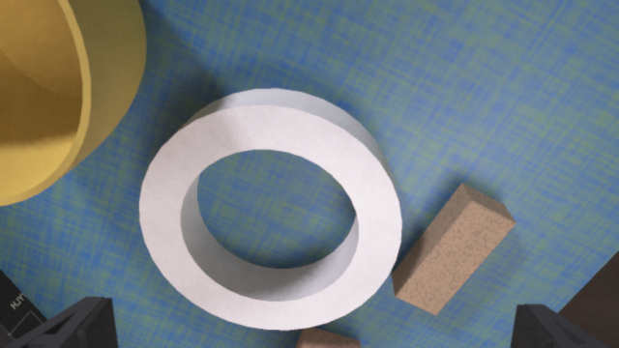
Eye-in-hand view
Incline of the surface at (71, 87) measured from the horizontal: 0°
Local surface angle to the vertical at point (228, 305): 90°
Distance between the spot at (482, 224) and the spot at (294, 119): 9.1 cm
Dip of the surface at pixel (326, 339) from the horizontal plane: 90°
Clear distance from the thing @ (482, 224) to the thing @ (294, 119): 1.3 cm
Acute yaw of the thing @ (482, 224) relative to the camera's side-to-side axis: 63°
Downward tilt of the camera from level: 64°
